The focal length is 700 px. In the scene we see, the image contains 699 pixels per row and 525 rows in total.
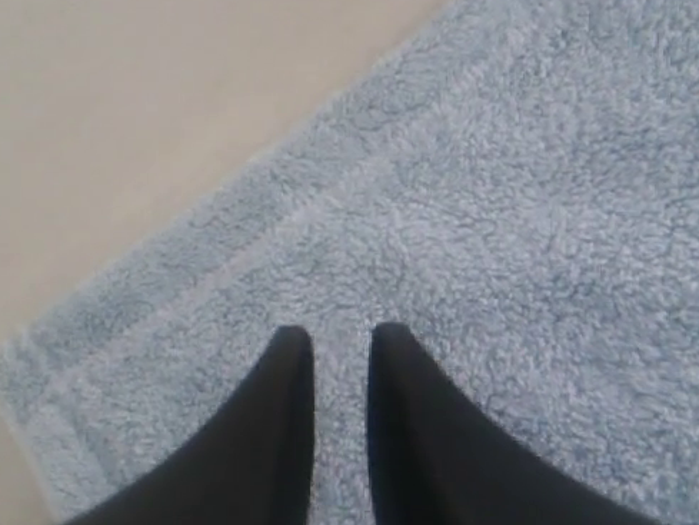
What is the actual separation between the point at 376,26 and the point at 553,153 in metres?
0.066

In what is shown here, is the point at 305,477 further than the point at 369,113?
No

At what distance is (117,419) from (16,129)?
0.323 ft

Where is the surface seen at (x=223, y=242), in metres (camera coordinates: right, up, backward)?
(-0.036, 0.006, -0.203)

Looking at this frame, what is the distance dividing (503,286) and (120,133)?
4.88 inches

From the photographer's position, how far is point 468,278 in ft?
0.628

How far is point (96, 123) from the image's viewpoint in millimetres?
218

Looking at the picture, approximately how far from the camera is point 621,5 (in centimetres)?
19.8

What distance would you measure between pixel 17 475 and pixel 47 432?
0.044 ft

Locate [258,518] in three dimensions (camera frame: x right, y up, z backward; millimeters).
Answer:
(-8, -22, -63)

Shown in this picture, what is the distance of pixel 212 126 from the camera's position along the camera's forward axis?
21.2cm

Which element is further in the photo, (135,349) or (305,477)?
(135,349)

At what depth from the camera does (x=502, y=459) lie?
0.250 feet

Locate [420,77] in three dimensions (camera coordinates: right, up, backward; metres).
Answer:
(0.021, 0.054, -0.205)

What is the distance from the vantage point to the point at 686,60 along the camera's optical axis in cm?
19.1

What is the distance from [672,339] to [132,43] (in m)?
0.180

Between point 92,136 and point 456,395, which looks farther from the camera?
point 92,136

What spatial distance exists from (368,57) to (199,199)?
6.6 cm

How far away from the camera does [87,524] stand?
0.202ft

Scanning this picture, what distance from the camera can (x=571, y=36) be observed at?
20.0 centimetres

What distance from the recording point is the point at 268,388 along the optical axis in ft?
0.305
